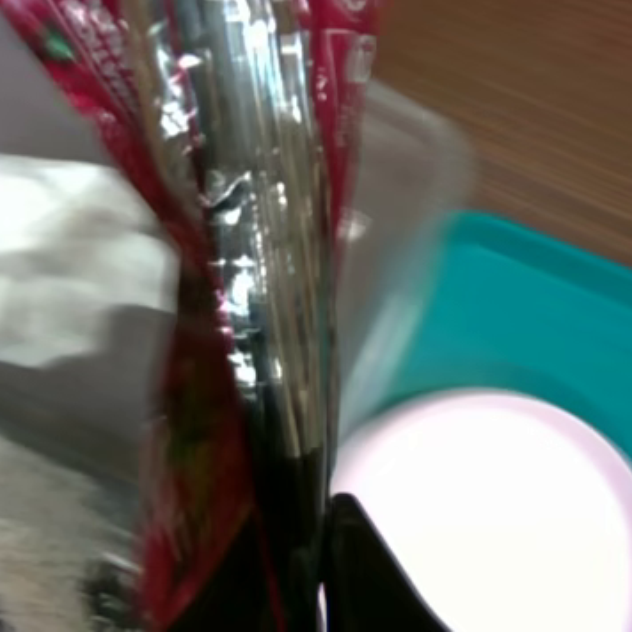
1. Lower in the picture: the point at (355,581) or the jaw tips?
The point at (355,581).
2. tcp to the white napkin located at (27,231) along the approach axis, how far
16.6 centimeters.
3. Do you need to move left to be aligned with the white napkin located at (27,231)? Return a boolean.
true
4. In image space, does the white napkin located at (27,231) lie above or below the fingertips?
Above.
